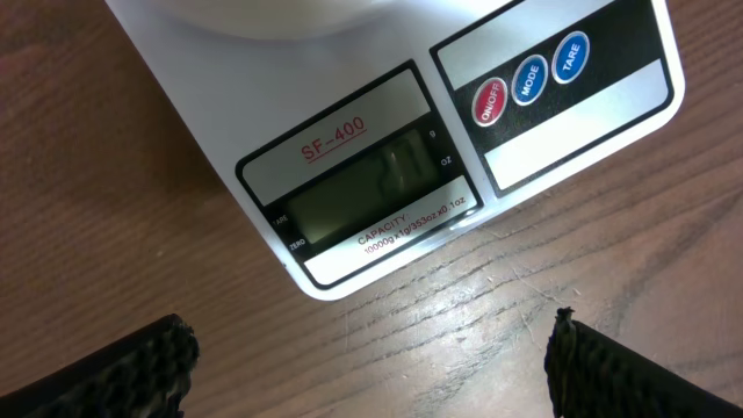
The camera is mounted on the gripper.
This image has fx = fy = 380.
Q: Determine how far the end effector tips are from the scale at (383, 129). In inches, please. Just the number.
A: 2.6
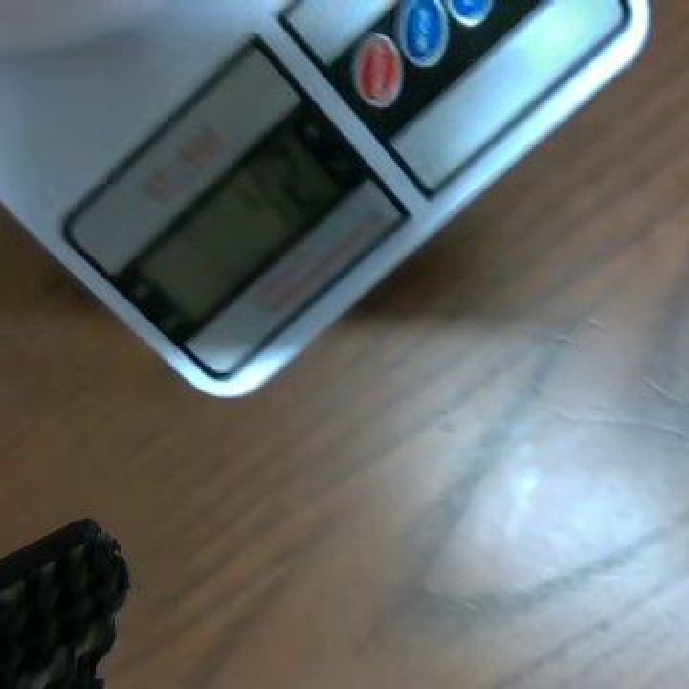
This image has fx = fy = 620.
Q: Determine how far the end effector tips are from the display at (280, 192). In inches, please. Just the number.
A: 3.9
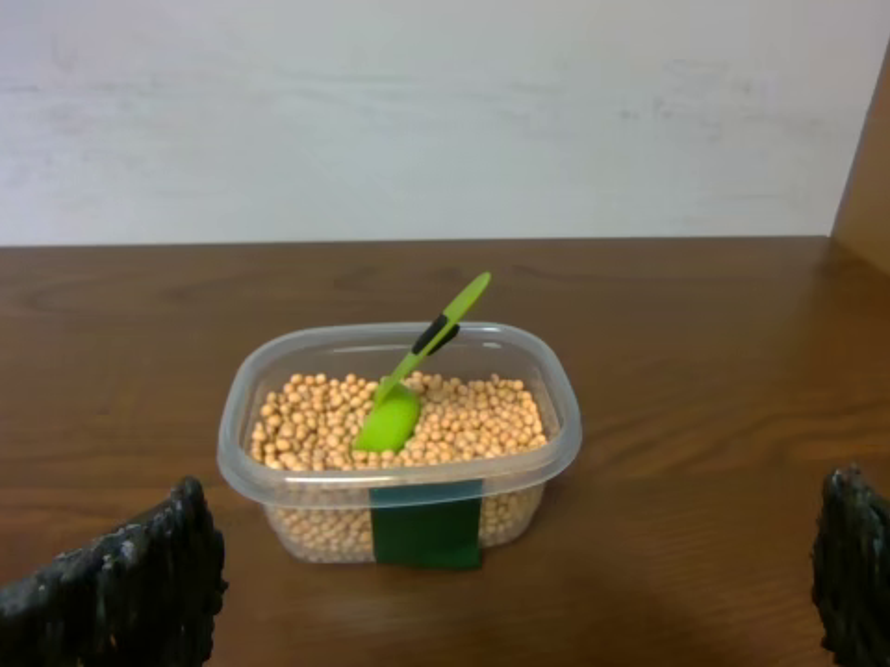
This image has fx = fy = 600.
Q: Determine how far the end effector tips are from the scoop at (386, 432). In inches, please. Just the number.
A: 8.4
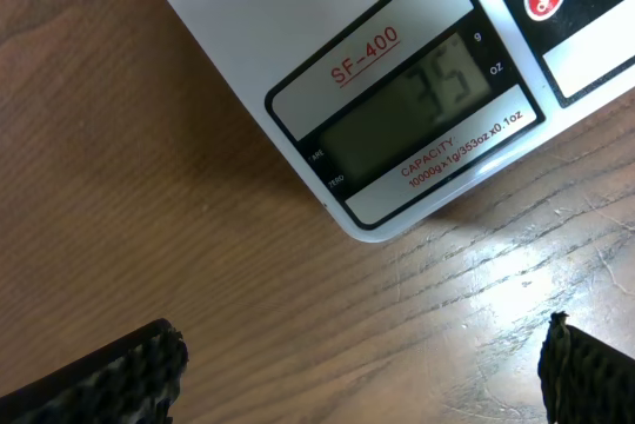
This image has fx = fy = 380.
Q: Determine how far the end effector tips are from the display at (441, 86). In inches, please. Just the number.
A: 3.0
